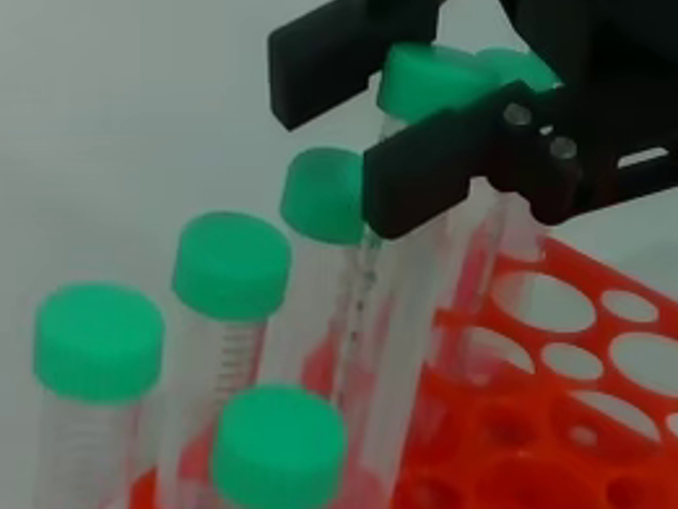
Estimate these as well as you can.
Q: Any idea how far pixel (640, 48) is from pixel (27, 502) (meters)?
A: 0.20 m or so.
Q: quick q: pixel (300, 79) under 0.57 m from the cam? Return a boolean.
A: true
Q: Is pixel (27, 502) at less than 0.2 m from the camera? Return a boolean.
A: false
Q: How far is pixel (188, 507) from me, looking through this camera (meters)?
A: Approximately 0.32 m.
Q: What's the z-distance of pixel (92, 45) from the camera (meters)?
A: Estimated at 0.60 m.
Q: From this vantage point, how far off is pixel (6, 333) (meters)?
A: Estimated at 0.45 m.
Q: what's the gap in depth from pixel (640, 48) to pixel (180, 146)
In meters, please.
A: Roughly 0.28 m farther from the camera.
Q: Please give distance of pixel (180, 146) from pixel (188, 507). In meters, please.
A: About 0.25 m, straight-line.
